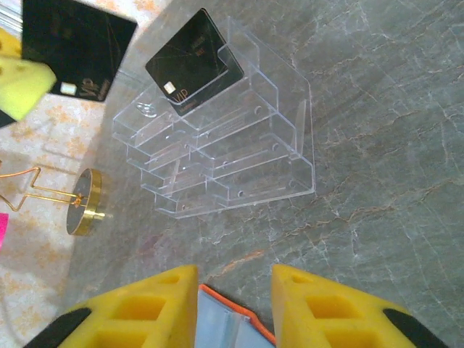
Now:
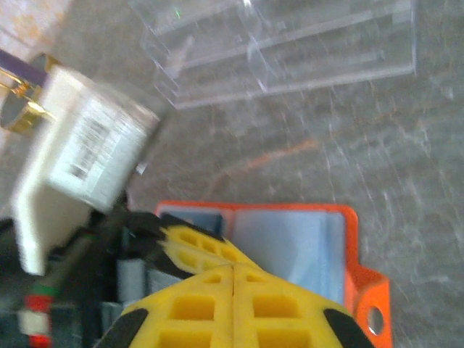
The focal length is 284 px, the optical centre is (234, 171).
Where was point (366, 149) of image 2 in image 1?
[292, 258]
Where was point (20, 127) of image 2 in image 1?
[81, 231]
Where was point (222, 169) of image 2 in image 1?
[208, 272]
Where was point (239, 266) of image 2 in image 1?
on the gripper
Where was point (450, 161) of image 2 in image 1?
[341, 268]
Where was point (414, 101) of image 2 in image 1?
[316, 217]
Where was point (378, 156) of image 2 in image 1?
[299, 263]
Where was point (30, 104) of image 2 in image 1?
[84, 211]
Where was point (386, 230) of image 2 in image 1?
hidden
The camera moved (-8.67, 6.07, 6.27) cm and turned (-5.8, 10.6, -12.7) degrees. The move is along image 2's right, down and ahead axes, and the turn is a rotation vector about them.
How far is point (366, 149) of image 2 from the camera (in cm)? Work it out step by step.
Match in image 1: (292, 258)
Lens distortion: small
Corrected for the turn = (292, 258) rotated by (5.8, -10.6, 12.7) degrees = (222, 231)
Shift in x = 222 - 366 = -144 px
Pixels from centre = 222 - 234 = -12 px
Depth = (focal length * move right - pixels from centre * move ahead) / shift = (284 * (-8.67) - (-12) * 6.27) / (-144) = (-2462.28 - (-75.24)) / (-144) = -2387.04 / (-144) = 16.6 cm
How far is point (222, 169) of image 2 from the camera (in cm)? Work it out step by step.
Match in image 1: (208, 272)
Lens distortion: small
Corrected for the turn = (208, 272) rotated by (5.8, -10.6, 12.7) degrees = (136, 230)
Shift in x = 136 - 222 = -86 px
Pixels from centre = 136 - 234 = -98 px
Depth = (focal length * move right - pixels from centre * move ahead) / shift = (284 * (-8.67) - (-98) * 6.27) / (-86) = (-2462.28 - (-614.46)) / (-86) = -1847.82 / (-86) = 21.5 cm
